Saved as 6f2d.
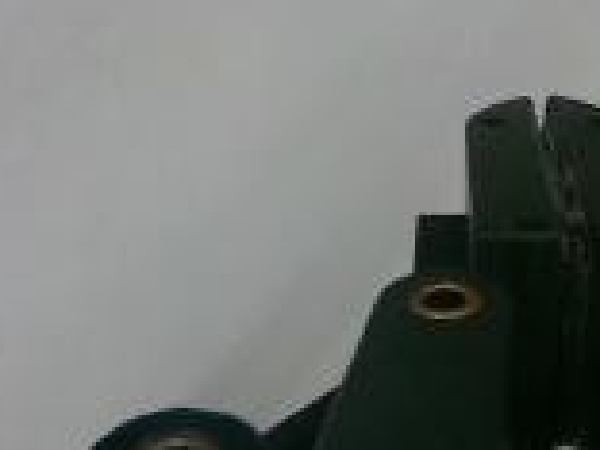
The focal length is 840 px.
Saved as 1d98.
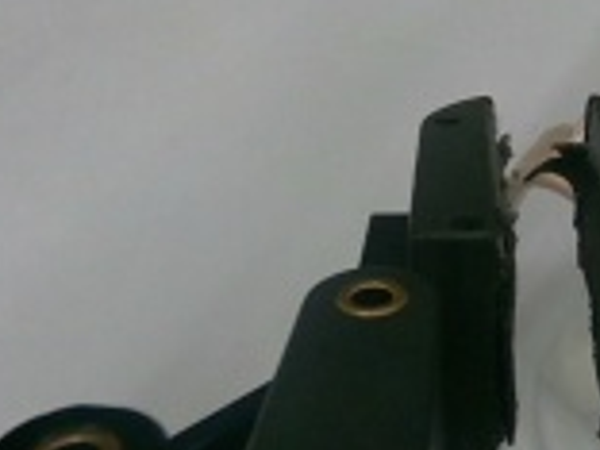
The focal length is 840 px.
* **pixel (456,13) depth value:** 31.9 cm.
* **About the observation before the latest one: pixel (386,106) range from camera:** 27.3 cm.
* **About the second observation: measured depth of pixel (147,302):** 25.6 cm.
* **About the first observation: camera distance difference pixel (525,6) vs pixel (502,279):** 21.1 cm.
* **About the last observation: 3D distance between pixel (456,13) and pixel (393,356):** 27.2 cm.
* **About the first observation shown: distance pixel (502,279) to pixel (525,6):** 23.7 cm.
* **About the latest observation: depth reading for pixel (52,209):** 27.3 cm.
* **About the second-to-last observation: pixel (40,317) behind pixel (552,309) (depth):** 15.8 cm.
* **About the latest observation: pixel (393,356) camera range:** 7.0 cm.
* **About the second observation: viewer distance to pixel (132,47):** 30.7 cm.
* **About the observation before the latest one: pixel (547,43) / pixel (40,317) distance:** 18.3 cm.
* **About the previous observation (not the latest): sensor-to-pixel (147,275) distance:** 24.6 cm.
